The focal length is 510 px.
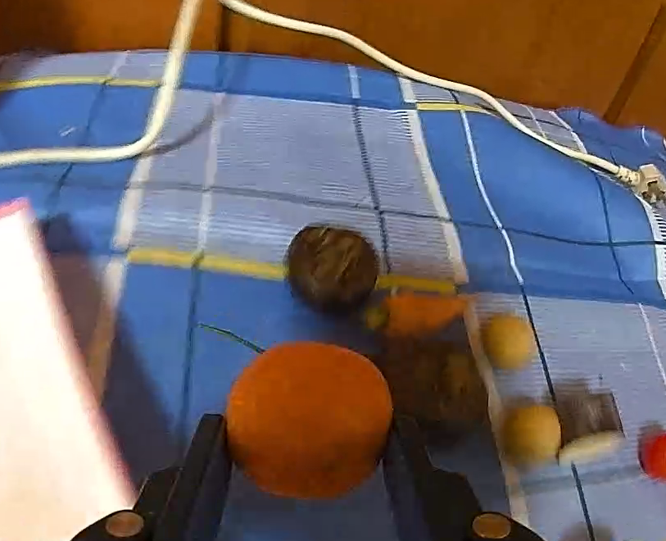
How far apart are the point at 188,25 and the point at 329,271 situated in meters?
0.154

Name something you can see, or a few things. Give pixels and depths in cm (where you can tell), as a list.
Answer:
- plug (655, 184): 35.7 cm
- white cable (171, 80)
- blue checked cloth (277, 119): 31.7 cm
- dark brown round fruit (332, 268): 22.1 cm

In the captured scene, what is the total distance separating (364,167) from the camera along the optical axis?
0.305 m

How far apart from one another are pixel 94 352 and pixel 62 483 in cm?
5.8

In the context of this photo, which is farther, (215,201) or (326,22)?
(326,22)

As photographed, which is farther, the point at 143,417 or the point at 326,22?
the point at 326,22

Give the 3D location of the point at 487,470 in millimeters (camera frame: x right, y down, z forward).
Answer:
(67, 84, 196)

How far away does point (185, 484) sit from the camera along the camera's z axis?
0.268 ft

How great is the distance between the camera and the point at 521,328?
8.94 inches

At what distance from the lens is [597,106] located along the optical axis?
1.481 feet

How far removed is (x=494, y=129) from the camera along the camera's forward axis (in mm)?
347

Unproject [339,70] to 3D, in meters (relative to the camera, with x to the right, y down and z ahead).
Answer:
(0.006, -0.152, 0.362)

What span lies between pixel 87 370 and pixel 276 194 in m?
0.137

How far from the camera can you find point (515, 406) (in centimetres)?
22.0

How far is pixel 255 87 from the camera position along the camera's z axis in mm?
335

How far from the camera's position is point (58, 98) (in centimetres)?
28.8

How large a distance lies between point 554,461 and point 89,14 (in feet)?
1.430
